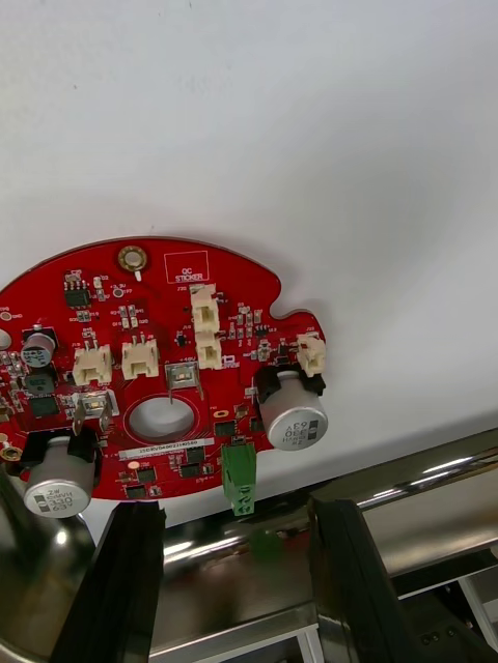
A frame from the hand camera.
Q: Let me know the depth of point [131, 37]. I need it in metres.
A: About 0.084 m.
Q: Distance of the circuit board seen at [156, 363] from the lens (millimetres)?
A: About 95 mm.
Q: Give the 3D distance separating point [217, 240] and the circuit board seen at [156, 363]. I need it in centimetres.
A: About 3.4 cm.
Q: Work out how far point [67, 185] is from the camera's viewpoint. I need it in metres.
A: About 0.093 m.
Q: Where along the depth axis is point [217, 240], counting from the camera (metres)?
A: About 0.104 m.
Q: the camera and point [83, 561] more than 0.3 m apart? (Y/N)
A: N.
